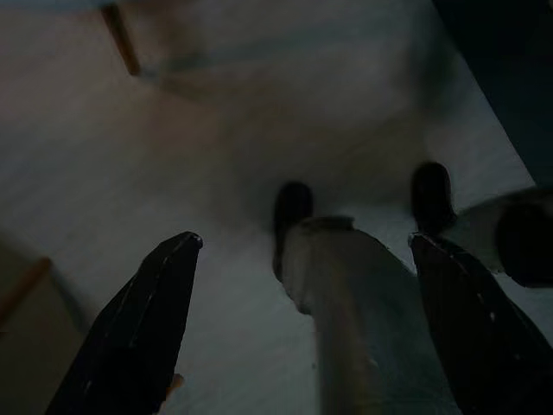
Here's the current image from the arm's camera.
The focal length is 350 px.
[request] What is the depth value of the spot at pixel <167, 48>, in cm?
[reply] Its depth is about 59.2 centimetres.
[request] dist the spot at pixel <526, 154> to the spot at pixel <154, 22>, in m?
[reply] About 0.700 metres apart.
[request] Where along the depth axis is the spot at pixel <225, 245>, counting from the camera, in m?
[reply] Somewhere near 0.660 metres.
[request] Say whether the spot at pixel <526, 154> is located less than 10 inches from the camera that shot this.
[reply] No.
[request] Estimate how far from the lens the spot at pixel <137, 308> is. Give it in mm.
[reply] The depth is 73 millimetres.
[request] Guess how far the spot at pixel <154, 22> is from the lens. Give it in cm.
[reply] It's about 58.4 centimetres away.
